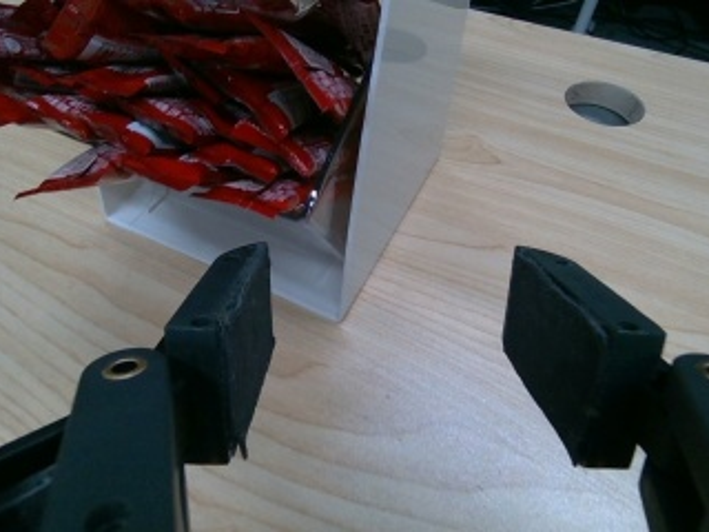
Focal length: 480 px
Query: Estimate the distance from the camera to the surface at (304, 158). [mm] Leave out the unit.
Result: 140
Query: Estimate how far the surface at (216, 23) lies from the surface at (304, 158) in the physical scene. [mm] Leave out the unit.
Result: 41
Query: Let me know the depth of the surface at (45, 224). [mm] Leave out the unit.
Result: 246
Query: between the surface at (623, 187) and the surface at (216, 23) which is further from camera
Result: surface at (623, 187)
